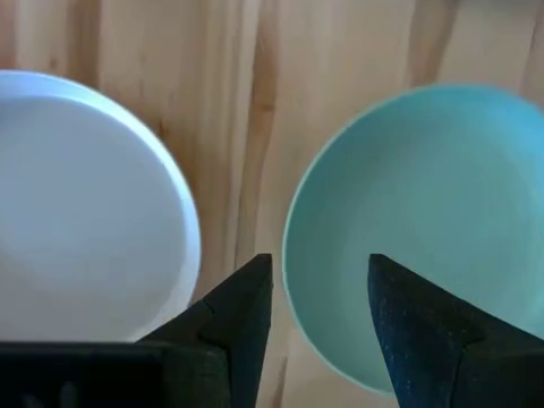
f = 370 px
> Length of the straight line joining the spot at pixel (x=391, y=360) and the spot at pixel (x=506, y=170)?
(A) 13.2 cm (B) 20.3 cm (C) 48.0 cm (D) 31.2 cm
(B) 20.3 cm
> Determine whether the spot at pixel (x=464, y=265) is positioned farther from the camera than the spot at pixel (x=391, y=360).
(A) Yes (B) No
(A) Yes
> Does the gap between the lens and the spot at pixel (x=462, y=264) exceed 10 cm?
(A) Yes (B) No
(A) Yes
> Compute the depth of the spot at pixel (x=506, y=170) in camera coordinates.
(A) 23.3 cm (B) 15.1 cm
(A) 23.3 cm
> Quick sanity check: the spot at pixel (x=124, y=85) more than 50 cm out from the camera?
(A) No (B) Yes
(A) No
> In this image, is the spot at pixel (x=502, y=198) over 46 cm away from the camera?
(A) No (B) Yes
(A) No
